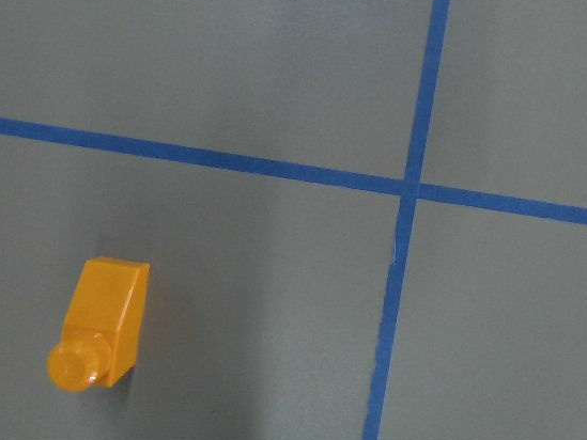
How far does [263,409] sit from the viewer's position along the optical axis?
0.998 ft

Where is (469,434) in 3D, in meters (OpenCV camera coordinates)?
(0.108, 0.131, 0.302)

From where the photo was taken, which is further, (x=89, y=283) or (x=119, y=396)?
(x=119, y=396)

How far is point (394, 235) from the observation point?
0.973ft

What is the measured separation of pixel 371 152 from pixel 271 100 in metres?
0.067

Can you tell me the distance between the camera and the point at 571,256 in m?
0.295

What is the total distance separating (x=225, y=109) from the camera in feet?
0.967

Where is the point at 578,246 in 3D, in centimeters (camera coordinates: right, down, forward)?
(17.3, 1.6, 29.4)

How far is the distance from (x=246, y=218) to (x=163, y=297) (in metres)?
0.069

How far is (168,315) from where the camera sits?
0.302 meters

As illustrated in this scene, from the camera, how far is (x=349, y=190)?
29.6 cm

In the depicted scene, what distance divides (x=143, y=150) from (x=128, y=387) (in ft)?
0.471

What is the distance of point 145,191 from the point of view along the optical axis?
298 millimetres

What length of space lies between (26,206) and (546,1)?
1.099 ft

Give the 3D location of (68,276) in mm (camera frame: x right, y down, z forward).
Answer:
(-135, 34, 302)

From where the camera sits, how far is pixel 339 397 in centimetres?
30.3

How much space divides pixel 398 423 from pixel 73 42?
0.988 feet

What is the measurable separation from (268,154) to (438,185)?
104mm

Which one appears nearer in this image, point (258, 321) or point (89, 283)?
point (89, 283)

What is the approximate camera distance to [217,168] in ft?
0.973

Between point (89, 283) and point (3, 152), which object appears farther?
point (3, 152)
